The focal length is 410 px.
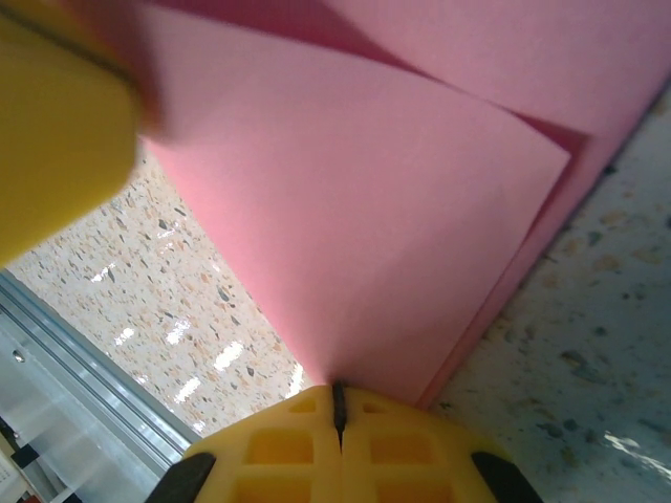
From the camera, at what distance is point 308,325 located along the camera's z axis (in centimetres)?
8.5

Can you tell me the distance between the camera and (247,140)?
0.229 feet

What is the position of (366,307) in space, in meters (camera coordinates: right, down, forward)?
(0.005, 0.009, 0.072)

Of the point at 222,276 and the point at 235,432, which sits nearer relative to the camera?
the point at 235,432

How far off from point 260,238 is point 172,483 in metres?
0.043

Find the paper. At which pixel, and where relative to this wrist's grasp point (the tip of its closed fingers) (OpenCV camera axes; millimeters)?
(366, 209), offset (3, -42, -31)

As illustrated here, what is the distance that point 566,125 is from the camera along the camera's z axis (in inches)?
1.70

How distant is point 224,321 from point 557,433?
3.07 inches

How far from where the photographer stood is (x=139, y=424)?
20.5cm

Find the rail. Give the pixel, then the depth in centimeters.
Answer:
(73, 398), 25.8 centimeters

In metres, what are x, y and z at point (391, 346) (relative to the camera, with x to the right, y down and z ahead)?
(0.010, 0.016, 0.074)

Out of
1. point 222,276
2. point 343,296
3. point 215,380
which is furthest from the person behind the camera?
point 215,380

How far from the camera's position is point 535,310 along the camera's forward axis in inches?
2.24

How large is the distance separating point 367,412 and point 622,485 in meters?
0.041

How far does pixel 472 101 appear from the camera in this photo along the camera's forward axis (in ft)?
0.155

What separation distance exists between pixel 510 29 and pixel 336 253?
0.040 m

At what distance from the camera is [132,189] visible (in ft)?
0.334

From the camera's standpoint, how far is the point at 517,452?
2.82 inches
